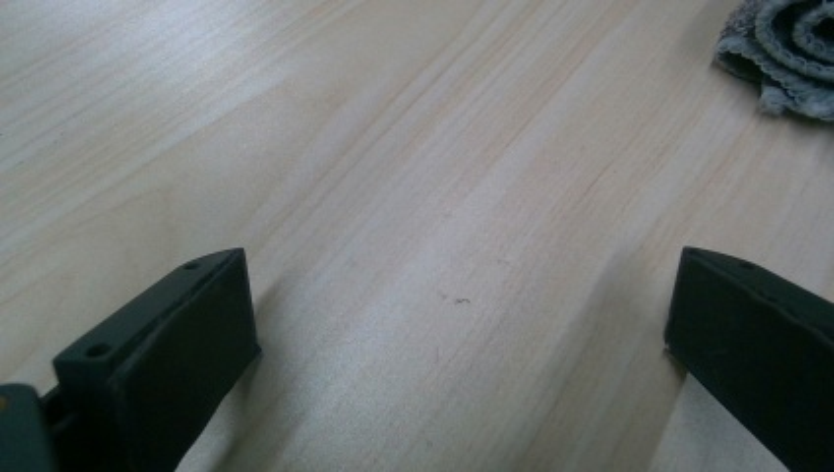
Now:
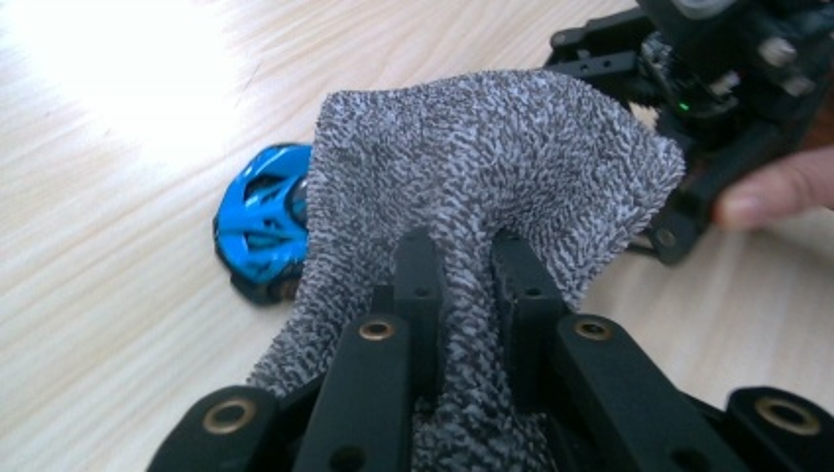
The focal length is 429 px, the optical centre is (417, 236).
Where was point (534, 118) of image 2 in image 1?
out of view
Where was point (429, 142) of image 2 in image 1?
out of view
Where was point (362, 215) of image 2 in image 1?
out of view
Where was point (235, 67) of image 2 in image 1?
out of view
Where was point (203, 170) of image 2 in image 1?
out of view
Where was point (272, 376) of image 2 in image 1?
out of view
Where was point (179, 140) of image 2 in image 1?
out of view
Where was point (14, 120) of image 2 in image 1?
out of view
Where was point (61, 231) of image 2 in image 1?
out of view
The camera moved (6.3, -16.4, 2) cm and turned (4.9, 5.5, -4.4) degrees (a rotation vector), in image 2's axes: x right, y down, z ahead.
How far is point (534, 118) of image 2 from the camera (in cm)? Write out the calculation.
In image 1: out of view, so can't triangulate
Depth by eye ≈ 10.0 cm
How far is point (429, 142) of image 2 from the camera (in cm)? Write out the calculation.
In image 1: out of view, so can't triangulate
Depth by eye ≈ 10.9 cm
